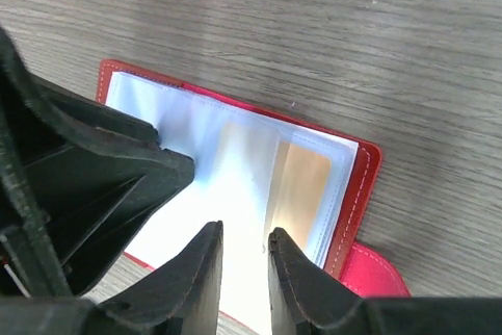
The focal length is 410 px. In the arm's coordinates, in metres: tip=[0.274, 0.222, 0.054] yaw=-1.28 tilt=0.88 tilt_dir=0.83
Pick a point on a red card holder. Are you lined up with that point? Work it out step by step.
Red card holder: pixel (368, 158)
Going straight down, the gripper lands at: (289, 215)
Gap right in the picture ≈ 0.034 m
Gap up in the picture ≈ 0.026 m
Picture right, in the arm's axes = (cos(yaw), sin(yaw)) = (cos(-1.28), sin(-1.28)) = (0.287, -0.958)
Picture up, in the arm's axes = (-sin(yaw), cos(yaw)) = (0.958, 0.287)
Move = gap right × picture right + gap up × picture up = 0.034 × (0.287, -0.958) + 0.026 × (0.958, 0.287) = (0.035, -0.025) m
New position = tip + move = (0.274, 0.222) + (0.035, -0.025) = (0.309, 0.197) m
Length of the move = √(0.035² + (-0.025)²) = 0.043 m
Lined up (within 0.02 m)? 0.043 ≥ 0.02, so no
